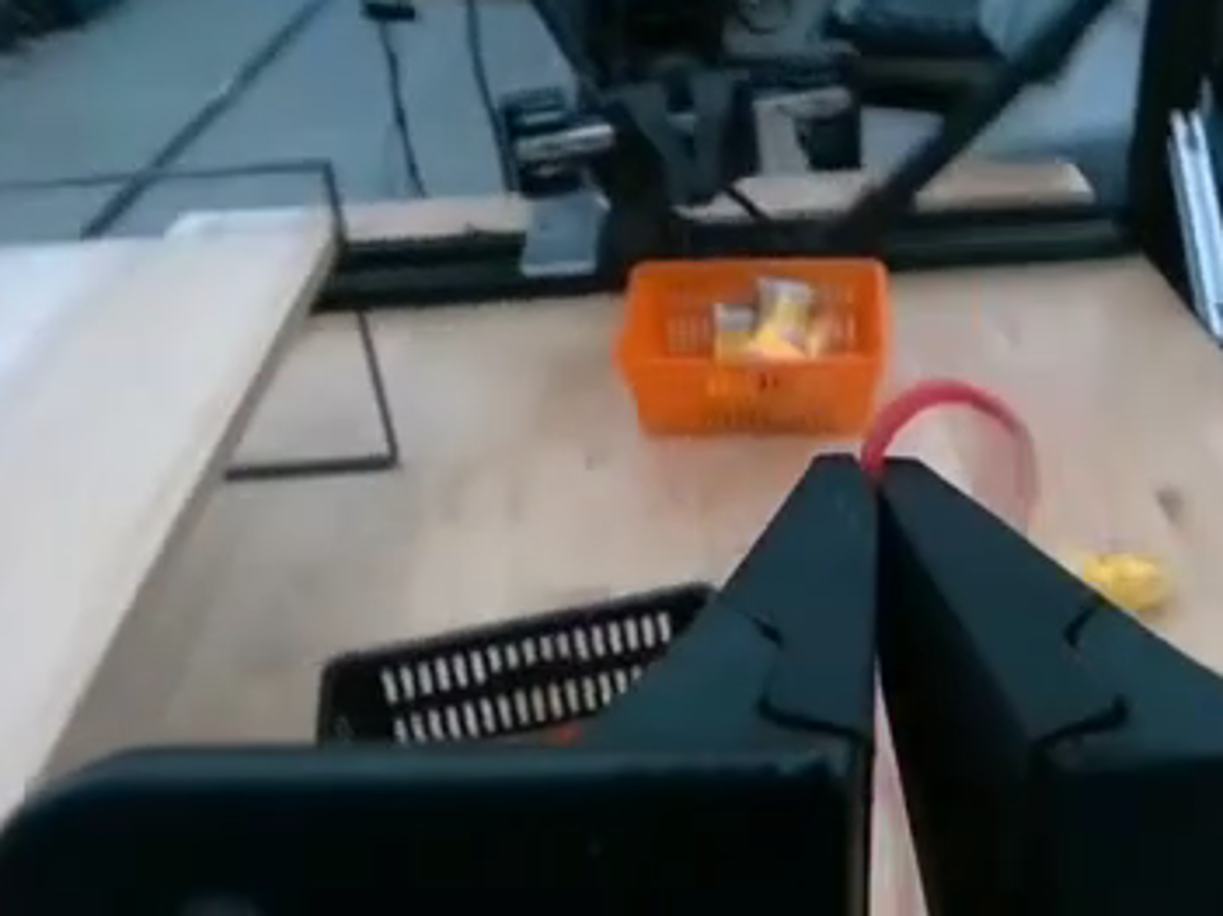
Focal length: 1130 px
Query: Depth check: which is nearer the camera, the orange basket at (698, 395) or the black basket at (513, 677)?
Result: the black basket
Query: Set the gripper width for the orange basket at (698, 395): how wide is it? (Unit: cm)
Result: 15.2 cm
